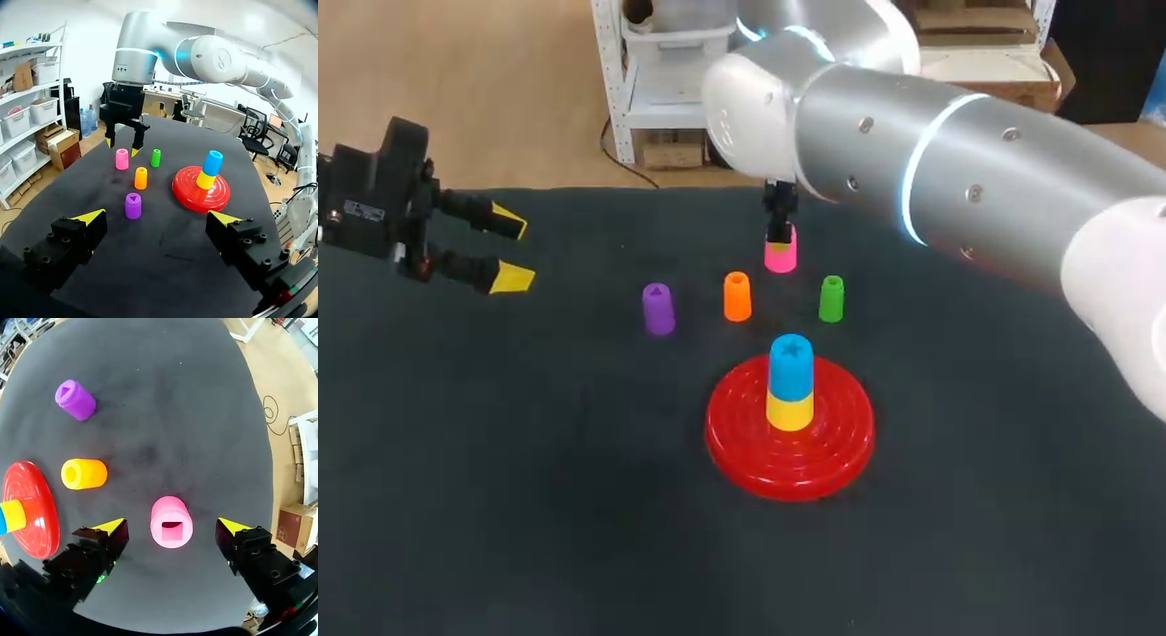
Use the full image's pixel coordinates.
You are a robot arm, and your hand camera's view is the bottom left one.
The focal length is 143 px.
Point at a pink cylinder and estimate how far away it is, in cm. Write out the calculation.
Location: (169, 514)
Endpoints: (150, 522), (192, 522)
Span in the image = 192 - 150 = 42 px
Physical span: about 3.2 cm
Distance = focal length * physical span / span in the image = 143 * 3.2 / 42 = 10.9 cm
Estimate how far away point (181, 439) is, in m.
0.16
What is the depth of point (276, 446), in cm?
97.4
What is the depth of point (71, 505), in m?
0.15
